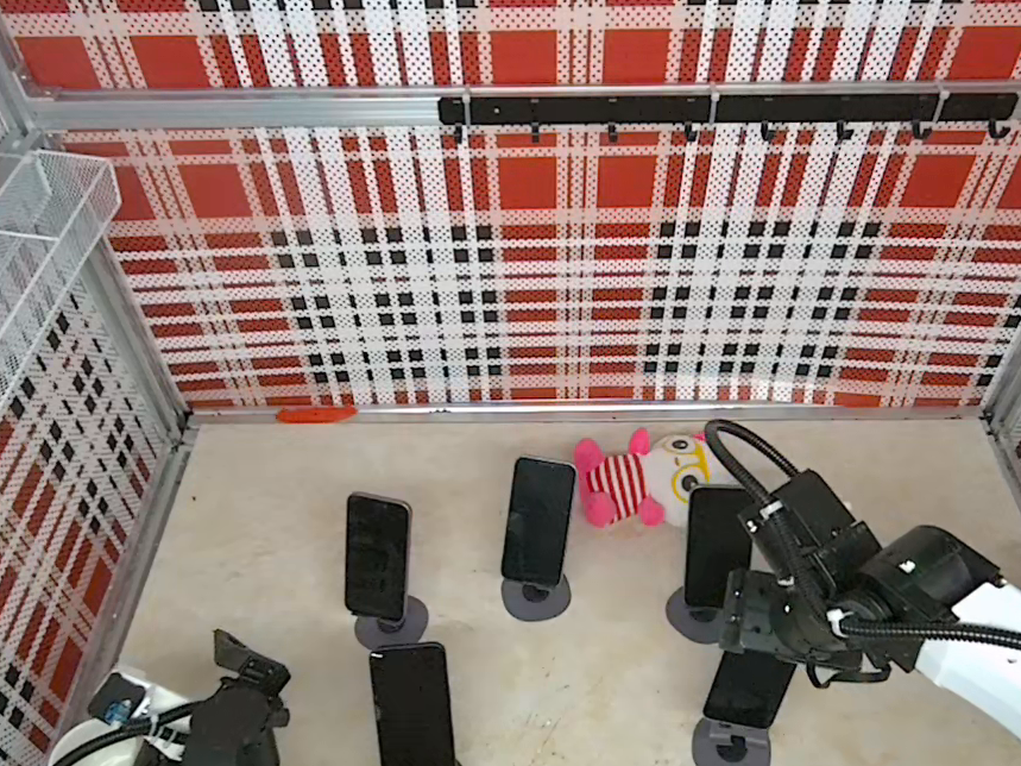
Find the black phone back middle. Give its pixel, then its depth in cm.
(536, 539), 96.3 cm
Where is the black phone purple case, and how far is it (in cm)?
(416, 738), 82.7 cm
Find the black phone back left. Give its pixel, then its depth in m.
(379, 526), 0.905 m
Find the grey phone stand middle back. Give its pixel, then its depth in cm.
(534, 602), 103.0 cm
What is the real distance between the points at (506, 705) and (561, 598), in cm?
15.1
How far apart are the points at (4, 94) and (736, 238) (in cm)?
81.2
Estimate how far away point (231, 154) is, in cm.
97.2
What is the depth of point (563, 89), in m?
0.91
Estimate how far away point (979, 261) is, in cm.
109.2
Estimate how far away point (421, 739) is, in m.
0.83
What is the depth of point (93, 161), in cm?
89.6
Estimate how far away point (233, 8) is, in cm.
85.4
